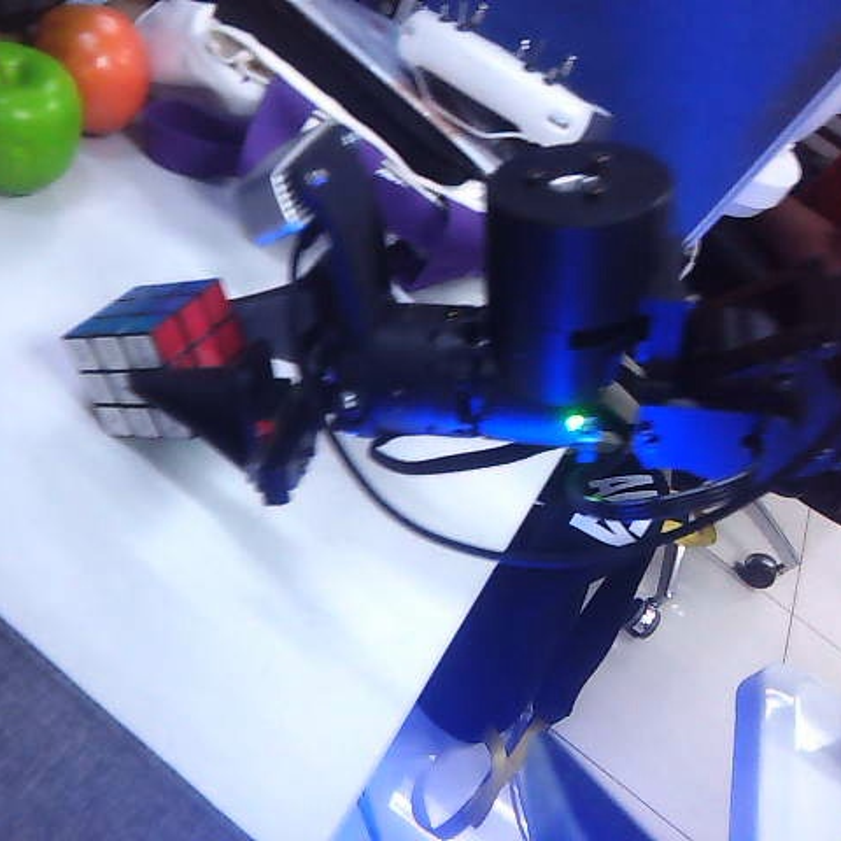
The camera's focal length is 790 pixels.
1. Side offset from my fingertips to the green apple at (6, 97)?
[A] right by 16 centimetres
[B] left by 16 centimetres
[B] left by 16 centimetres
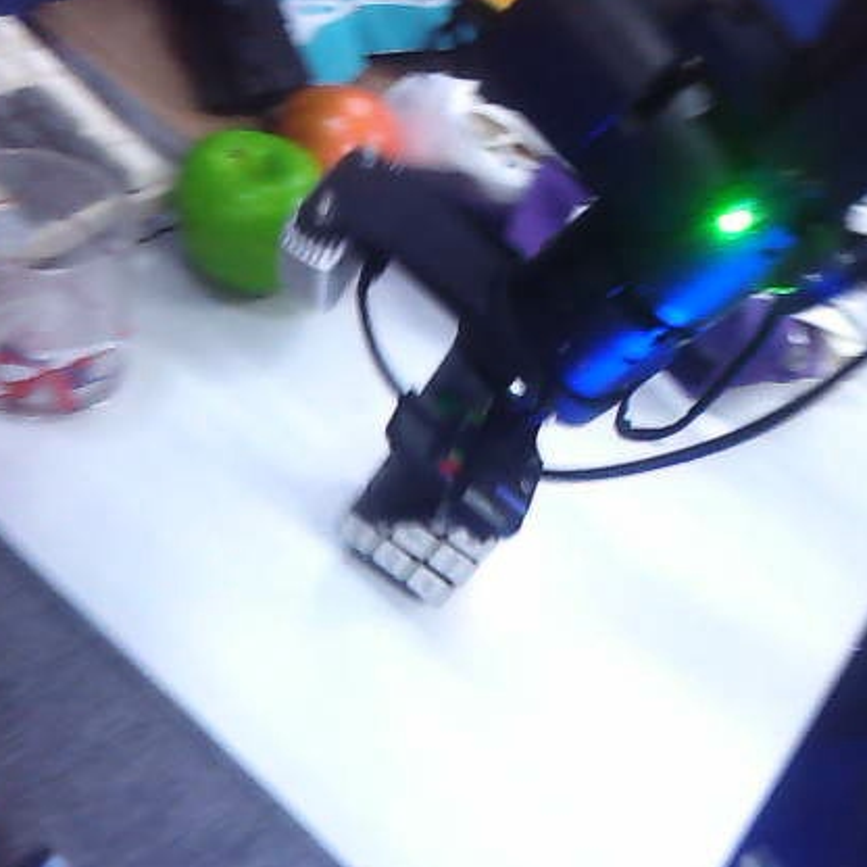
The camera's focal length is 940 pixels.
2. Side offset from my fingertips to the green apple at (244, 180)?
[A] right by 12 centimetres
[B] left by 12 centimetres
[B] left by 12 centimetres
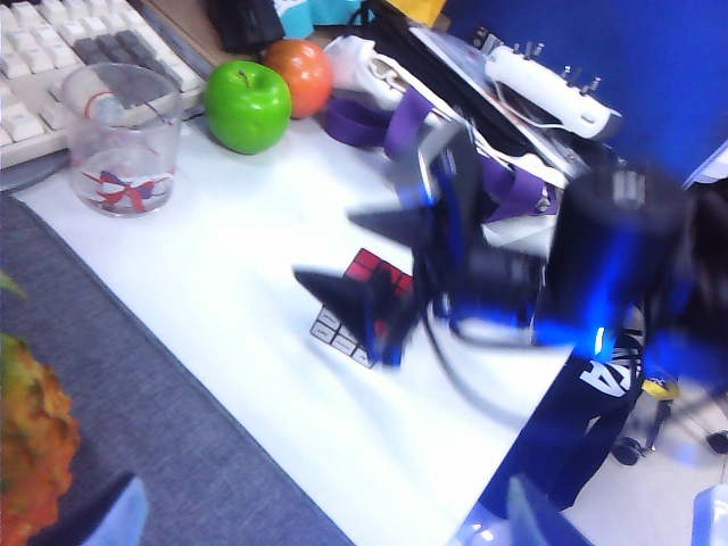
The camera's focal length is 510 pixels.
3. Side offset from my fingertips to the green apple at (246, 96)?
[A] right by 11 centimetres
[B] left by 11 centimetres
[B] left by 11 centimetres
